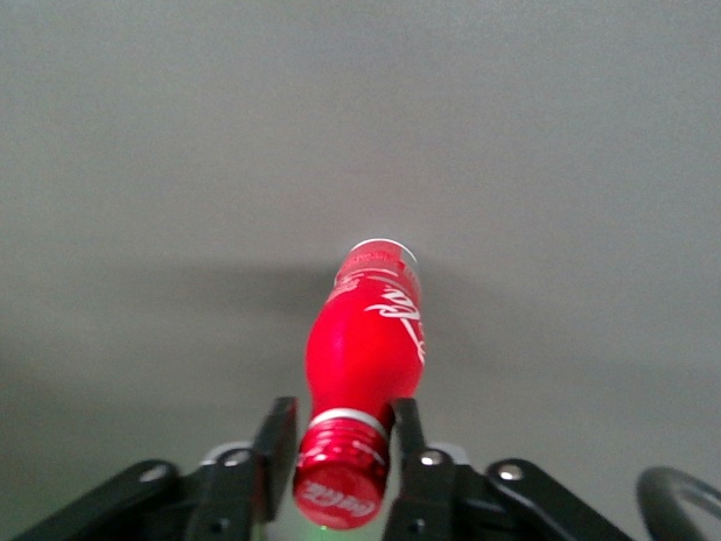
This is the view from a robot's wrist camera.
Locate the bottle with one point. (368, 337)
